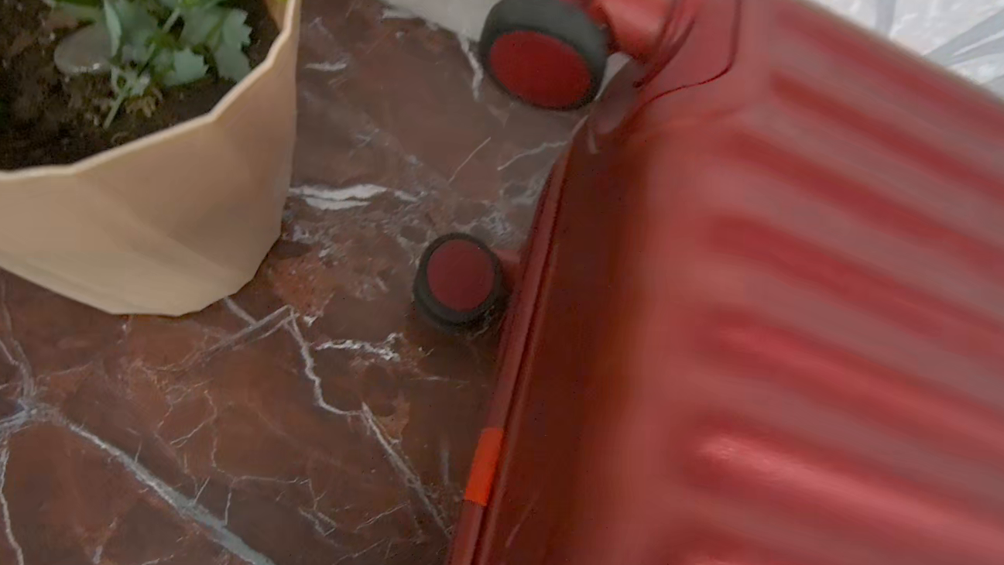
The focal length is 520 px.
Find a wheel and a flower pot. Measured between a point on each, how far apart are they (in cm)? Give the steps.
Wheel: at (546, 49), depth ≈ 19.6 cm
Flower pot: at (143, 230), depth ≈ 21.0 cm
Gap across the image ≈ 17.2 cm
Depth gap = 21.0 - 19.6 = 1.4 cm
Straight-line distance = sqrt(gap across the image^2 + depth gap^2) = sqrt(17.2^2 + 1.4^2) = 17.3 cm
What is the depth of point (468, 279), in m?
0.342
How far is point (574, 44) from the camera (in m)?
0.192
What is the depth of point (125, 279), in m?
0.247
